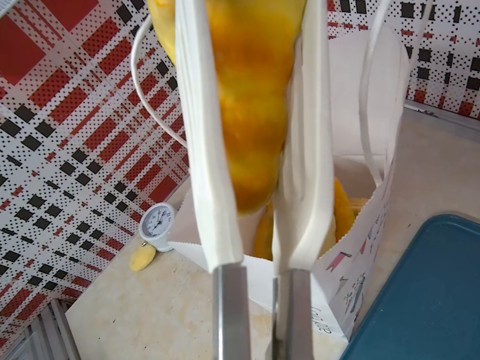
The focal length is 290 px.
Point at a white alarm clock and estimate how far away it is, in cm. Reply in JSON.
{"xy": [158, 218], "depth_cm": 57.5}
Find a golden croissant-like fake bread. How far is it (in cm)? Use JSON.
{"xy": [255, 44], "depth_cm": 9.8}
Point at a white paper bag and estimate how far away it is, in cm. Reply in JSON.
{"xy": [340, 275], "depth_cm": 20.4}
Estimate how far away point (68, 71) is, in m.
0.479
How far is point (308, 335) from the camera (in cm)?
7.5
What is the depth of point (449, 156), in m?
0.443
